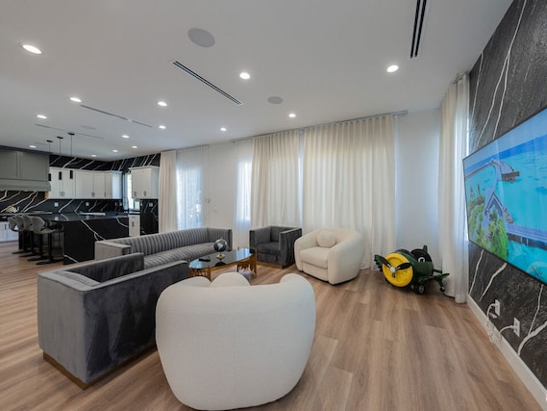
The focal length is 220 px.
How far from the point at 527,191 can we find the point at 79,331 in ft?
9.40

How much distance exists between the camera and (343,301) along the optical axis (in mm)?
2704

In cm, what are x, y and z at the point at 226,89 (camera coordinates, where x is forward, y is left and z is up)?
(298, 62, 157)

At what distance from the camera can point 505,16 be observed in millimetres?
1664

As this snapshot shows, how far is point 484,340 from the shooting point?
1.86 m

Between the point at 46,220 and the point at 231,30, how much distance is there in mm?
5539

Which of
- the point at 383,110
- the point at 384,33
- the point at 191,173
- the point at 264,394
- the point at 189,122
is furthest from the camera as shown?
the point at 191,173

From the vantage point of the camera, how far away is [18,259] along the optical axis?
4.97 metres

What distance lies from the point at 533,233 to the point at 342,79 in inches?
93.3

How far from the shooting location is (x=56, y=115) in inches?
158

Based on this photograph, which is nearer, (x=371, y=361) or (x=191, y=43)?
(x=371, y=361)

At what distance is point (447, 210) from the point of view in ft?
8.83

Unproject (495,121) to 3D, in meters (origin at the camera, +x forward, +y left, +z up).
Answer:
(1.79, -1.98, 0.74)

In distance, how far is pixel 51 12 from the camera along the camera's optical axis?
1.82 metres

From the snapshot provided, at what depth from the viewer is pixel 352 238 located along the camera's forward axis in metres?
3.49

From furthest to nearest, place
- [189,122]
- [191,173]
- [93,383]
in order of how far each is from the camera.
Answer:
[191,173]
[189,122]
[93,383]

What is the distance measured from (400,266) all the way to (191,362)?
2.76 metres

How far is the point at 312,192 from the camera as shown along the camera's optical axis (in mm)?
4410

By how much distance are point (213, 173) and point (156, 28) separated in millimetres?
4226

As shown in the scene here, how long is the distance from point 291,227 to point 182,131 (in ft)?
10.5

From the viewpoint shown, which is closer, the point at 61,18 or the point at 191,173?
the point at 61,18

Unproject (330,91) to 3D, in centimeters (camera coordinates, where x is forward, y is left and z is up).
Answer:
(297, -81, 159)

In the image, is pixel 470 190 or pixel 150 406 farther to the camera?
pixel 470 190
